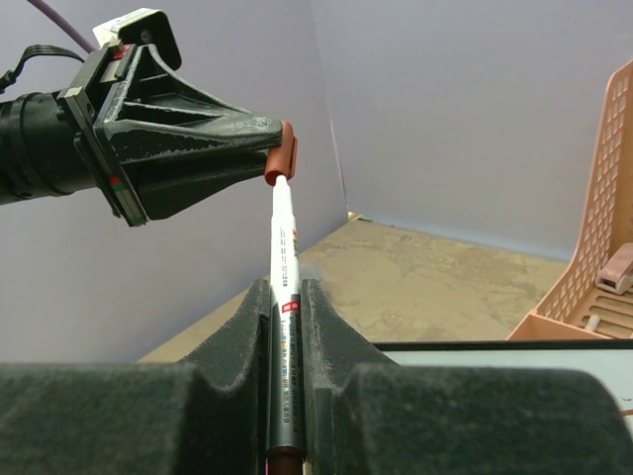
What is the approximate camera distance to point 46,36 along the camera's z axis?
514mm

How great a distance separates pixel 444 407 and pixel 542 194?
697 mm

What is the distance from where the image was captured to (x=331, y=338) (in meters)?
0.093

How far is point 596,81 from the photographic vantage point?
0.539 metres

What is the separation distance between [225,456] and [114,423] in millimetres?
16

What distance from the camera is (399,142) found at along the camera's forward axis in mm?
785

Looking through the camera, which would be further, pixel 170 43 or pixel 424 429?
pixel 170 43

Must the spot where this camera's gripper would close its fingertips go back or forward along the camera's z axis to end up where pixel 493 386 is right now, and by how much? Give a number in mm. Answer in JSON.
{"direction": "back", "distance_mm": 115}

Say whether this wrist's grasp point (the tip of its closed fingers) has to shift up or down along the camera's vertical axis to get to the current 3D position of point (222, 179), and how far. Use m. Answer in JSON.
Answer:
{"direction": "up", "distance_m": 0.047}

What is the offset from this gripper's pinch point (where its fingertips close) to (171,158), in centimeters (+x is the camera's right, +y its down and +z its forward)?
(-6.1, -5.6, 5.9)

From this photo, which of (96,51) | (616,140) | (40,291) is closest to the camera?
(96,51)

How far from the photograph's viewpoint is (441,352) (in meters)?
0.275

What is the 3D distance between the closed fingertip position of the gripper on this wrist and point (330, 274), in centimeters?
60.1

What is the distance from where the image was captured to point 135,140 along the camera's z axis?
0.644 feet

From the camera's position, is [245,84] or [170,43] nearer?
[170,43]

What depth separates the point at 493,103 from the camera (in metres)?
0.636

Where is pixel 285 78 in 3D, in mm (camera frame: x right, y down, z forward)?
(-57, -287, 779)

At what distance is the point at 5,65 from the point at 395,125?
0.583m

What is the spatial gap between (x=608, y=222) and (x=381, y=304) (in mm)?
311

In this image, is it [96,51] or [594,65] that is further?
[594,65]

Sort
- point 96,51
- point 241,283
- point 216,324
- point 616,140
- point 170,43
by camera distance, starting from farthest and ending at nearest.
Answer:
1. point 241,283
2. point 216,324
3. point 616,140
4. point 170,43
5. point 96,51

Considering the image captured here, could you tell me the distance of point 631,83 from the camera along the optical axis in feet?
1.656

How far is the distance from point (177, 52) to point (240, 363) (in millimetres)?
294

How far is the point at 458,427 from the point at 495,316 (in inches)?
23.28

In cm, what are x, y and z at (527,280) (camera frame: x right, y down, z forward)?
(29.9, 6.1, 62.6)

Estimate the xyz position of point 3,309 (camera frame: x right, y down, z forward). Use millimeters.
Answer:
(-407, 93, 529)

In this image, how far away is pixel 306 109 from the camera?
828 mm
